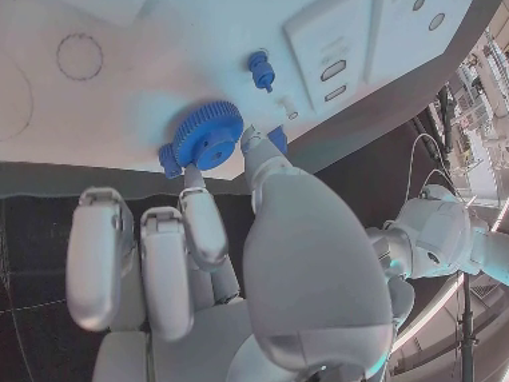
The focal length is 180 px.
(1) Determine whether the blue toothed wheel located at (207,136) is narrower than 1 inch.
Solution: No
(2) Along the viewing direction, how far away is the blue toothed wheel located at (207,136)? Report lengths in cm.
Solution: 12.9
